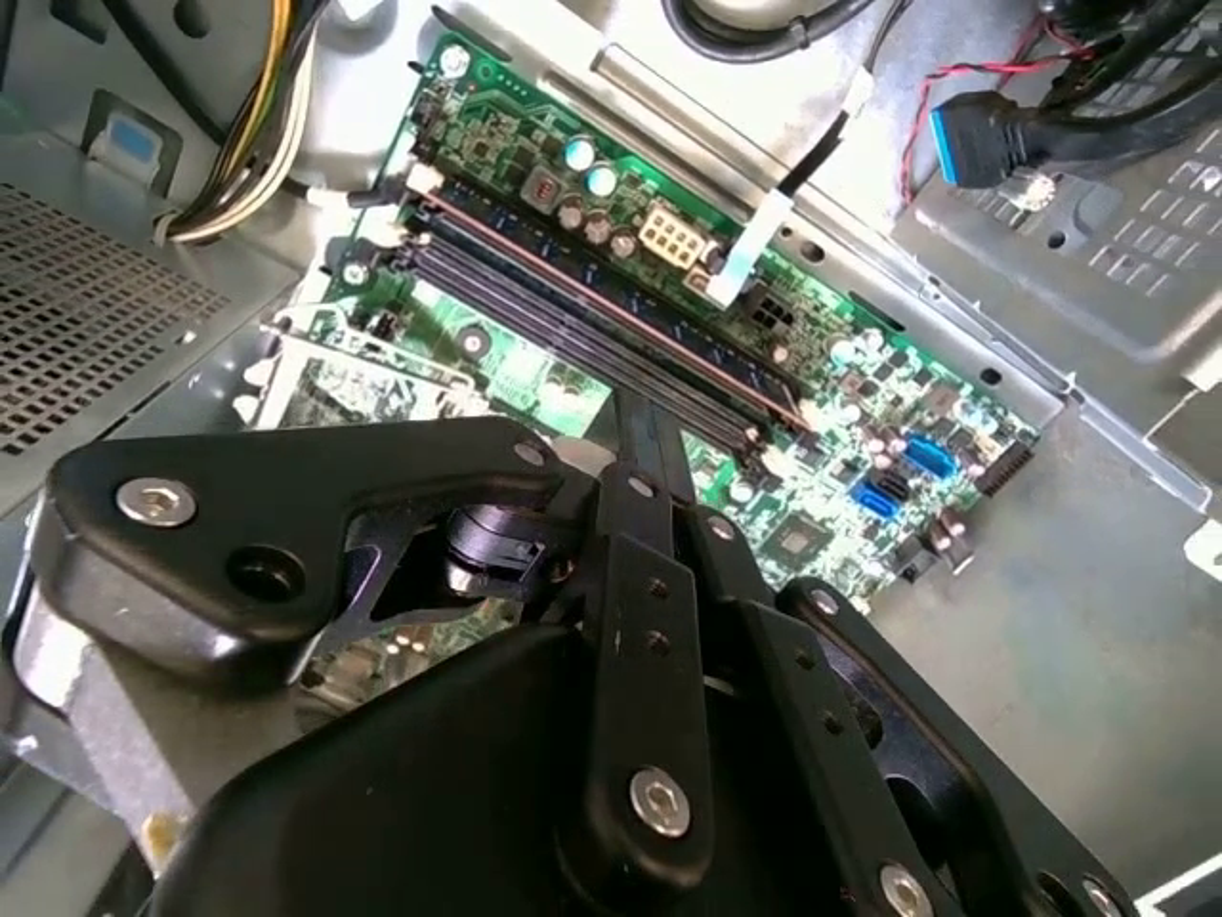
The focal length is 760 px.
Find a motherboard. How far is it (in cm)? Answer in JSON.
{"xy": [812, 472], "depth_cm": 28.7}
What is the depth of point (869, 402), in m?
0.27
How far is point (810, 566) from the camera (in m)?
0.31
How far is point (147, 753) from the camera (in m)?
0.06
